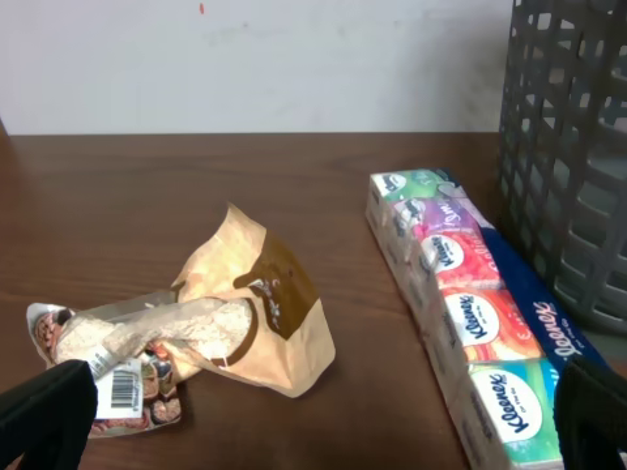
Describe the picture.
A dark brown table holds crumpled food packets, a long pack of colourful Kleenex tissues and a dark plastic basket, with a pale wall behind and black gripper tips at the lower edges.
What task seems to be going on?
The gripper seems to be approaching the items on the table, perhaps to pick one up.
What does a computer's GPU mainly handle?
Graphics and parallel calculations
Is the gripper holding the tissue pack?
No, it isn't.
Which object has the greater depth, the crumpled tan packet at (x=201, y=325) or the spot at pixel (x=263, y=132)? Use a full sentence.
Looking at the crumpled tan packet at (x=201, y=325) and the spot at pixel (x=263, y=132), the one further back is the spot at pixel (x=263, y=132).
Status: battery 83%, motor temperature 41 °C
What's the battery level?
83%
